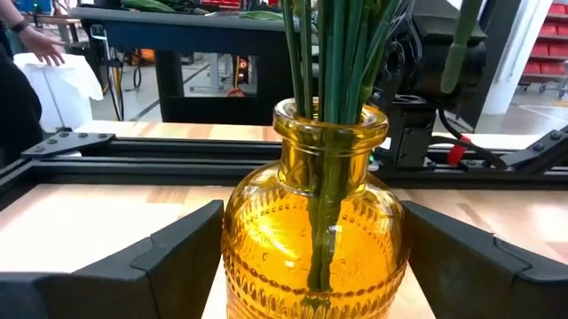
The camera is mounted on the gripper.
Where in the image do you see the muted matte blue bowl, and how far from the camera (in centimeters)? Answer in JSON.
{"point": null, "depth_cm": null}
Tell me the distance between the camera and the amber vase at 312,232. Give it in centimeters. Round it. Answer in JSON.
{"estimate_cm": 8}
